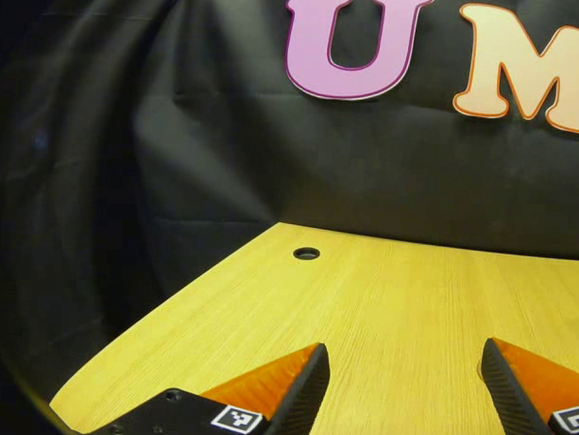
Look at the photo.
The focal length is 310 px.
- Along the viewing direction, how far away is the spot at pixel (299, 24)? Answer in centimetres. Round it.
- 53cm or so.
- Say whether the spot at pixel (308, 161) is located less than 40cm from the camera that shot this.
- no
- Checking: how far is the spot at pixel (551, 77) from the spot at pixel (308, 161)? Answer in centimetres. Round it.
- Just about 56cm.
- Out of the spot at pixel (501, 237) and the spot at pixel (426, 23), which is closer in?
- The spot at pixel (426, 23).
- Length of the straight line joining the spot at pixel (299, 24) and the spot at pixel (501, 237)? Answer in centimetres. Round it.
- Roughly 70cm.
